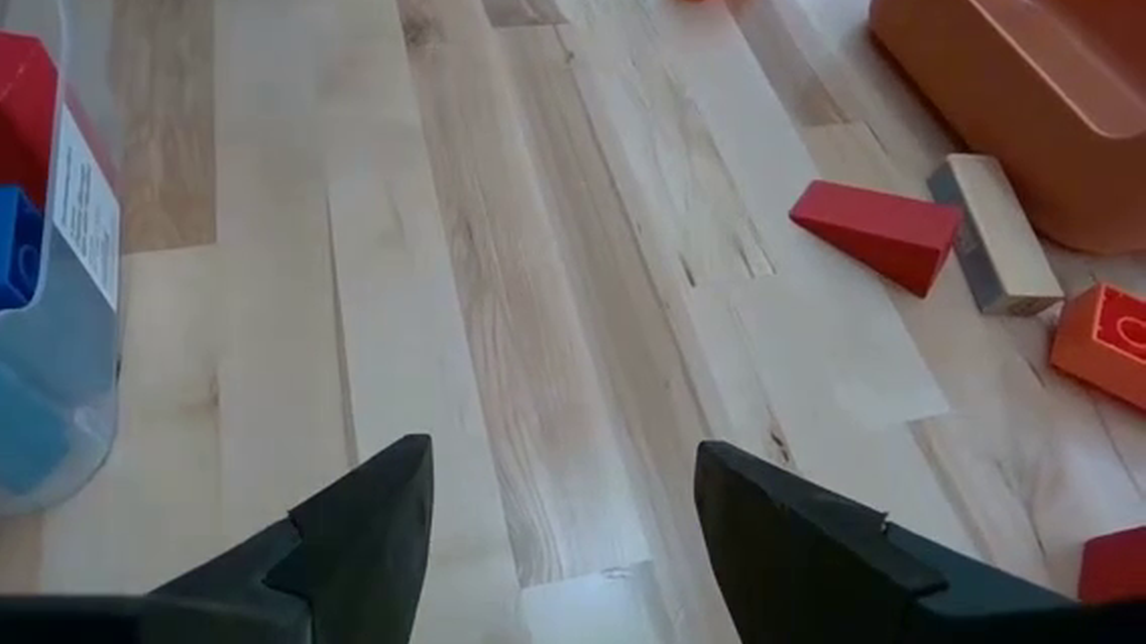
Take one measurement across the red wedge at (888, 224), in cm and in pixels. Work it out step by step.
Real span ~ 6.4 cm
Edge pixels: (814, 182), (947, 258)
Span in pixels = sqrt((947 - 814)**2 + (258 - 182)**2) = 153 px
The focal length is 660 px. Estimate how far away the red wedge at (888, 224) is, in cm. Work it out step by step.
Distance from the camera = focal length * real span / span in pixels = 660 * 6.4 / 153 = 27.6 cm
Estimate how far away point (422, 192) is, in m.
0.272
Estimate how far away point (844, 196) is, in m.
0.282
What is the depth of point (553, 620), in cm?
19.9
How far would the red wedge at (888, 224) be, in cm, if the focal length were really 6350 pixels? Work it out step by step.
Distance from the camera = focal length * real span / span in pixels = 6350 * 6.4 / 153 = 265.6 cm
